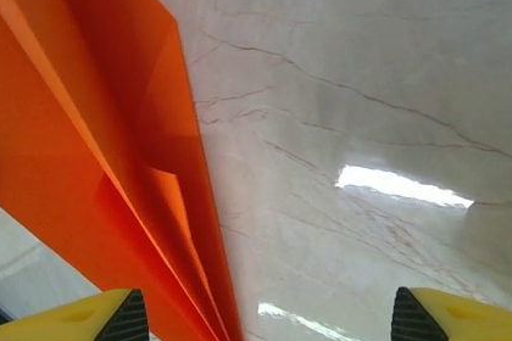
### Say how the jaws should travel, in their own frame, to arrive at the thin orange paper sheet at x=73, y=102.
Left 2.1 inches / up 0.8 inches / forward 2.2 inches

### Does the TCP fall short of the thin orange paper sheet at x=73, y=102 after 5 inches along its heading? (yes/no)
No

